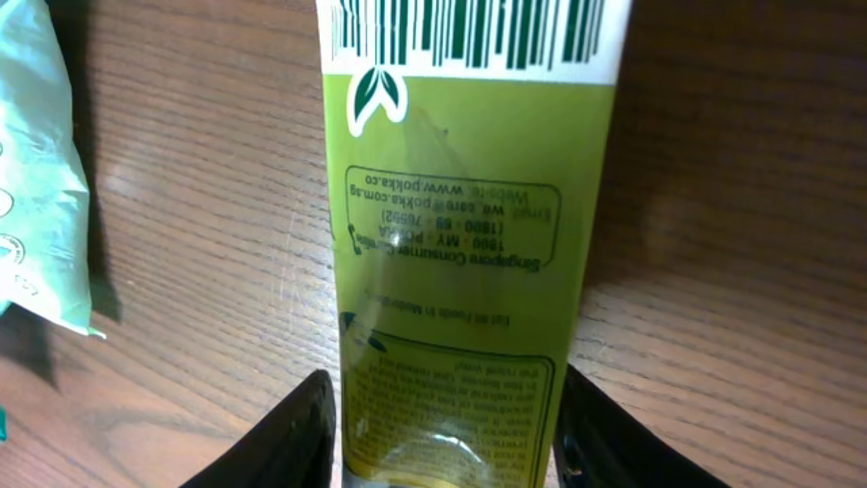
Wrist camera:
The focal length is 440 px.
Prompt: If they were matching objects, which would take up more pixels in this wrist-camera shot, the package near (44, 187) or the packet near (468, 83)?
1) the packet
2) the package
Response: 1

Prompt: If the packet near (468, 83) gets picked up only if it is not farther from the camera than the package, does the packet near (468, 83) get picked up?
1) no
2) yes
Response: 2

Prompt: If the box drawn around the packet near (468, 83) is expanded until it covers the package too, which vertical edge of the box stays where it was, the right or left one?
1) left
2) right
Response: 2

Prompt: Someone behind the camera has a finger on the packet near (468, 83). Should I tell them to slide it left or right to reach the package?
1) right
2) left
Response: 2

